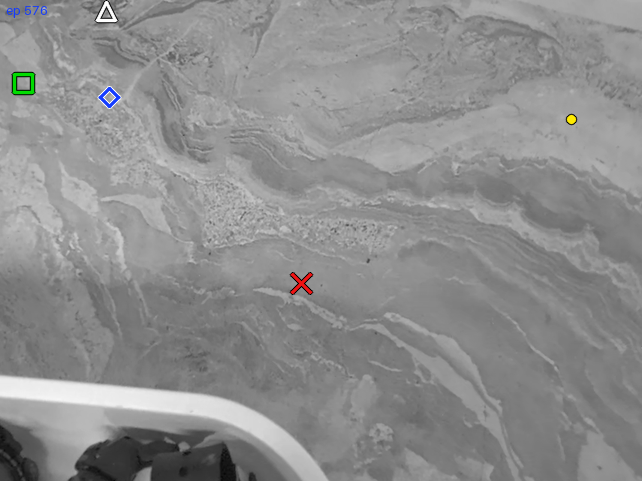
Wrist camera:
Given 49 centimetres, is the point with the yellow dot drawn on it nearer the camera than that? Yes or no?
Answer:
Yes.
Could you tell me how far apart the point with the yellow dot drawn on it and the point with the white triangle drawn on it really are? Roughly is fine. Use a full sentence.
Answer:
A straight line from the point with the yellow dot drawn on it to the point with the white triangle drawn on it would be 25 centimetres long.
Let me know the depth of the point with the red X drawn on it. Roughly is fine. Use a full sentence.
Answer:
Seen from the camera, the point with the red X drawn on it lies at a depth of 22 centimetres.
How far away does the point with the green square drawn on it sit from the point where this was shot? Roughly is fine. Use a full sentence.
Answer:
In camera coordinates, the point with the green square drawn on it has a depth of 26 centimetres.
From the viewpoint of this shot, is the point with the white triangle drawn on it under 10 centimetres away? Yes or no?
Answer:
No.
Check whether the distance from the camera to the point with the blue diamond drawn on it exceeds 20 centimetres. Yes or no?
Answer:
Yes.
